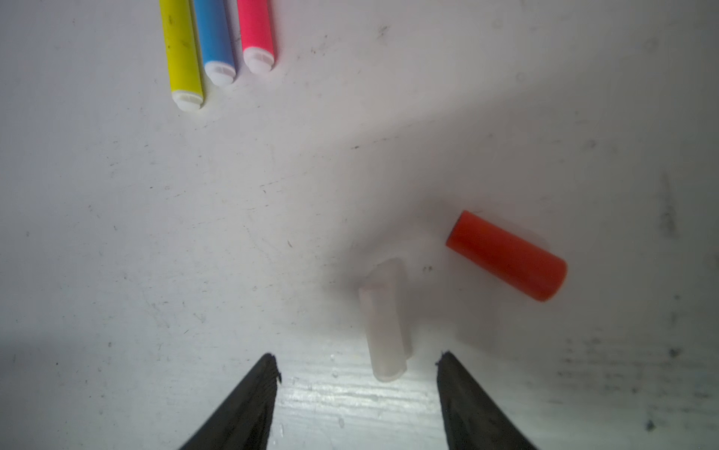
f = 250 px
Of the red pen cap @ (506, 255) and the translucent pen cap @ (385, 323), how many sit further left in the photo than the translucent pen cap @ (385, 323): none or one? None.
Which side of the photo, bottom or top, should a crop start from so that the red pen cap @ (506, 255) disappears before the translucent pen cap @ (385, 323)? Top.
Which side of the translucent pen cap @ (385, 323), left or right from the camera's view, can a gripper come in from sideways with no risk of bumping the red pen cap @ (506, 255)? Left.
